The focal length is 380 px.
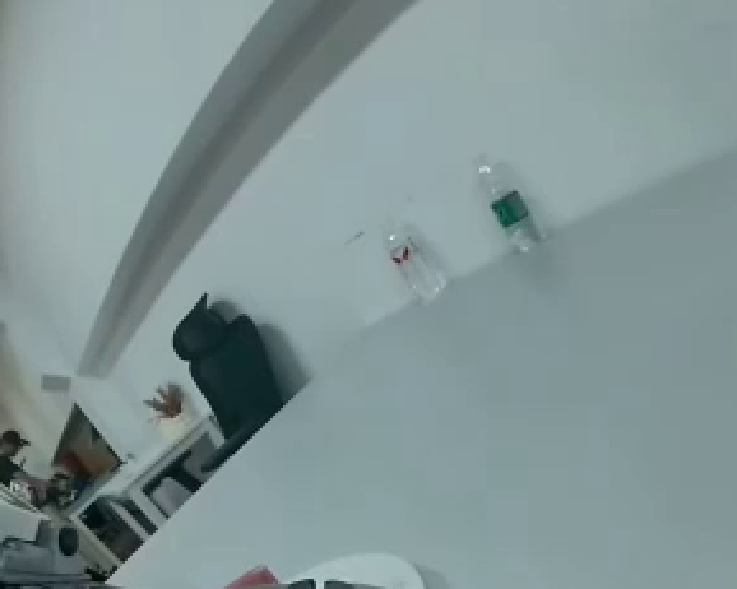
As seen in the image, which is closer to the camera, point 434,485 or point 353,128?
point 434,485

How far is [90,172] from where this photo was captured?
122.4 centimetres

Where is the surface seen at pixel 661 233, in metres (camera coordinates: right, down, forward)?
(0.363, -0.094, 0.443)

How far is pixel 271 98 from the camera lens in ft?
3.294

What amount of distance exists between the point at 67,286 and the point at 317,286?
1414 mm

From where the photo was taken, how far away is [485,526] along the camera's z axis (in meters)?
0.187

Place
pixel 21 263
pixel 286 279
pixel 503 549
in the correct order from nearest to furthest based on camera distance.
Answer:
pixel 503 549, pixel 286 279, pixel 21 263

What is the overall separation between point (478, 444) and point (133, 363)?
7.205ft

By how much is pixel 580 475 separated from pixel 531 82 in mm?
793

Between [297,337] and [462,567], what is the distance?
115.6 cm

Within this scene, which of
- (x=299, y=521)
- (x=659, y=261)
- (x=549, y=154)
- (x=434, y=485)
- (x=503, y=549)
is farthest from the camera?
(x=549, y=154)

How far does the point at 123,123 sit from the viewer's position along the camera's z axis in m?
1.064

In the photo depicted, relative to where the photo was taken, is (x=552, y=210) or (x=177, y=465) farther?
(x=177, y=465)

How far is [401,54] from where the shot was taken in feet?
2.743

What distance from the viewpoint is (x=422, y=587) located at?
0.153 m

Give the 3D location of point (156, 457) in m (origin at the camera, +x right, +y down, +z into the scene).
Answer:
(-0.929, 0.678, 1.424)

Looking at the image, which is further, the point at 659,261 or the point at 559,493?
the point at 659,261

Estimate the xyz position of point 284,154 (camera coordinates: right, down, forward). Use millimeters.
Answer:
(-220, -388, 1057)

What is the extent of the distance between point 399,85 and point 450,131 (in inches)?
6.00

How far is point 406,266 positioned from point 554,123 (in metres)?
0.438

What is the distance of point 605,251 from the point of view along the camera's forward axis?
509 millimetres

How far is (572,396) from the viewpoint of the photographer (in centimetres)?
25.9

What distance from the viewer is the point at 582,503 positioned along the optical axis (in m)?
0.166
